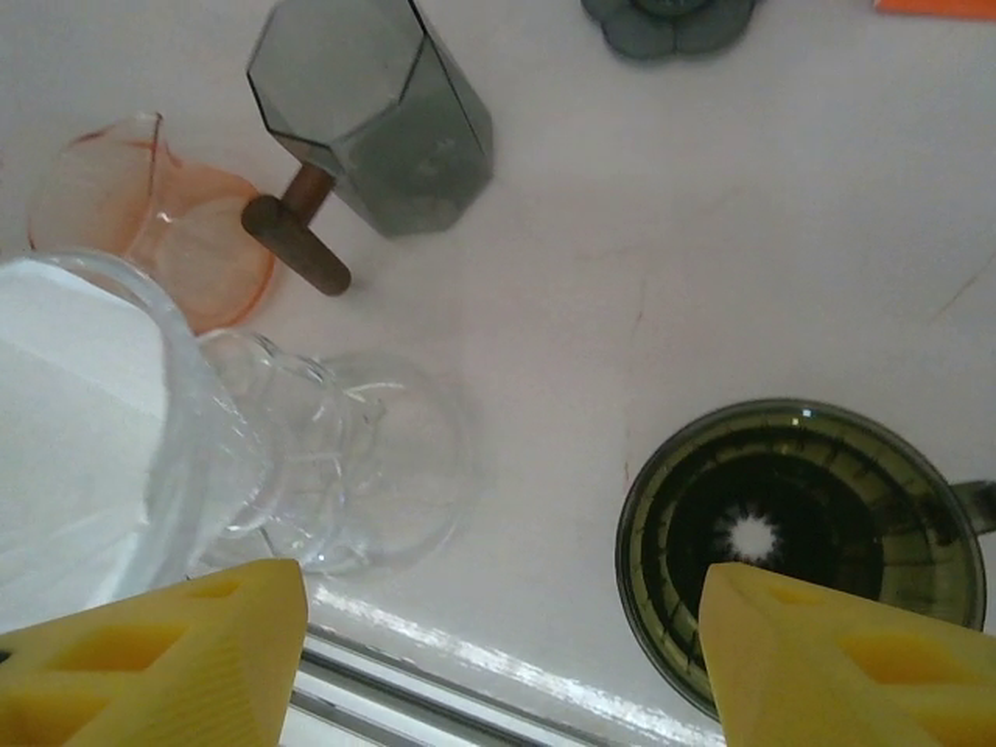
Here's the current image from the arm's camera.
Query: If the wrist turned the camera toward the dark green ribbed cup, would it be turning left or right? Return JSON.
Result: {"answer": "right"}
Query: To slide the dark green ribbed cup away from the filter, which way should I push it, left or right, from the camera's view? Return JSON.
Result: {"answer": "right"}
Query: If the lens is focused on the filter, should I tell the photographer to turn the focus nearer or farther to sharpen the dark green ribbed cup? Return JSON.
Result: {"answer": "farther"}
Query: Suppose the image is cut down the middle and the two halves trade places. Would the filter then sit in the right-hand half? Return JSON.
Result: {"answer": "yes"}
